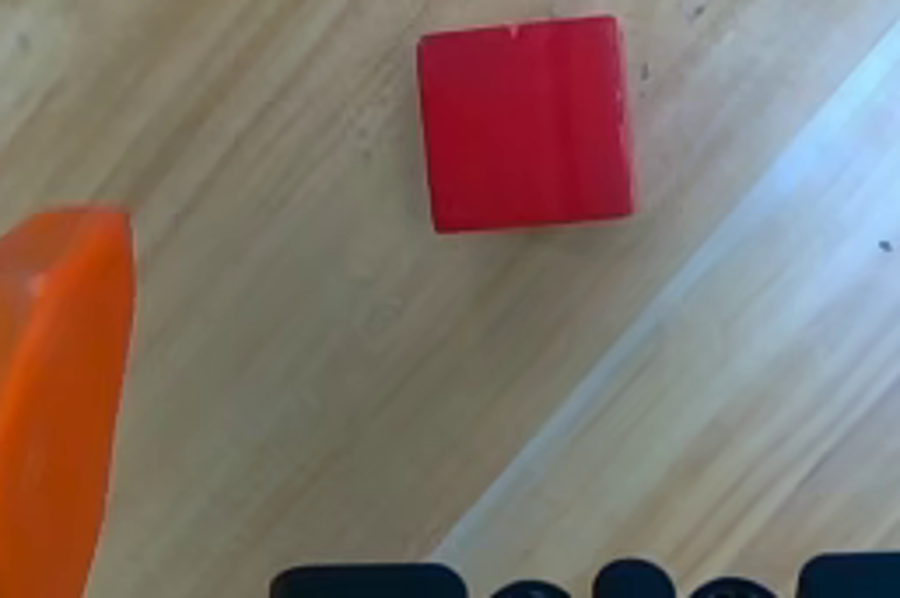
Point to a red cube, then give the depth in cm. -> <527, 124>, 27.1 cm
